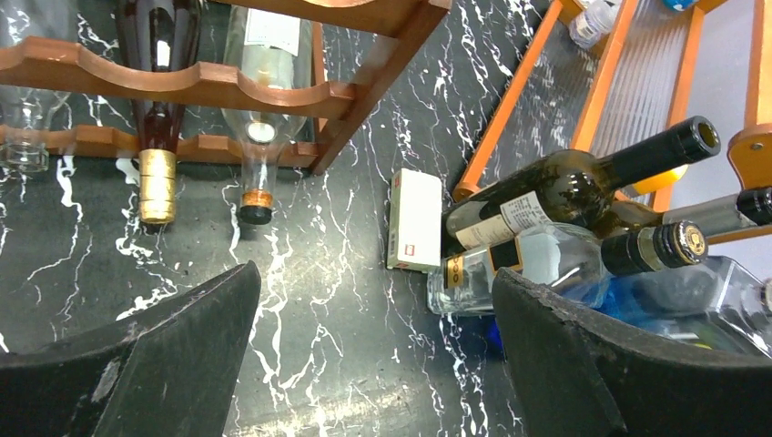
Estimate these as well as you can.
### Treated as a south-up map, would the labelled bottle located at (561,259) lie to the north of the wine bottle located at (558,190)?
yes

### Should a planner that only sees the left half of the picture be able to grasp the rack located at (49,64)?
yes

